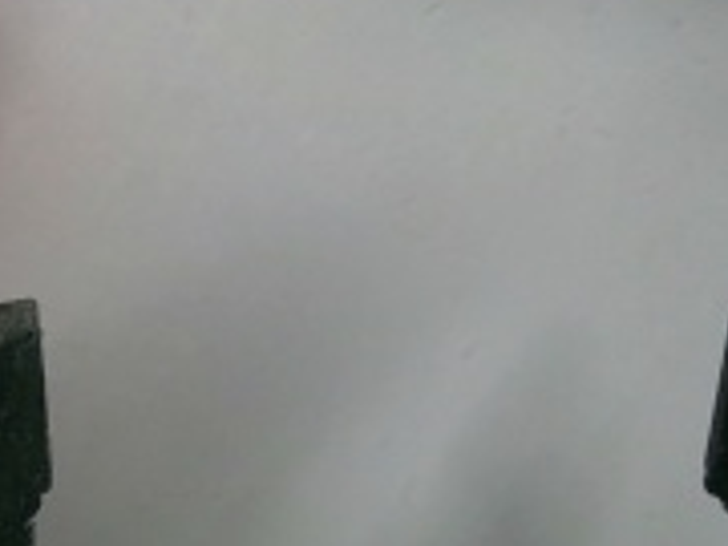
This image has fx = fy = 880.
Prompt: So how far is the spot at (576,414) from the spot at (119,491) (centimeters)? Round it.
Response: I get 8 cm.

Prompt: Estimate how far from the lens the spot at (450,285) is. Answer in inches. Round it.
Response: It's roughly 7 in from the lens.

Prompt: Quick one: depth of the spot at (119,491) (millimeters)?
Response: Roughly 133 mm from the viewpoint.

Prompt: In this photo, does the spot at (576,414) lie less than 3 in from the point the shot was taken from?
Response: no

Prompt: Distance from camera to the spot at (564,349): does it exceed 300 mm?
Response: no

